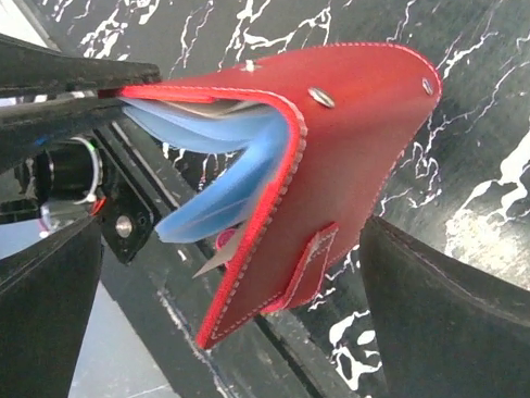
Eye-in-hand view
1. How far left or right should I steer the arm to line up with the red card holder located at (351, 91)?
That's 0.032 m right.
2. What forward advance puts the fingertips level with the red card holder?
0.010 m or so.
